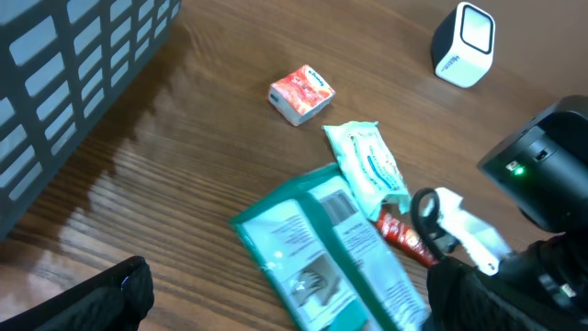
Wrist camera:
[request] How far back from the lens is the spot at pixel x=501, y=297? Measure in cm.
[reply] ~6.7 cm
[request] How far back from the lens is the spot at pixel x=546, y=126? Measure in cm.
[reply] ~17.6 cm
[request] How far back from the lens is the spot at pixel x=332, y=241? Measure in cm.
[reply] ~29.0 cm
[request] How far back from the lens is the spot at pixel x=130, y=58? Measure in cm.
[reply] ~26.9 cm
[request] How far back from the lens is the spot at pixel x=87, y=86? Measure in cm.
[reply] ~22.0 cm
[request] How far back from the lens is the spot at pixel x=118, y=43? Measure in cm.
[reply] ~23.1 cm
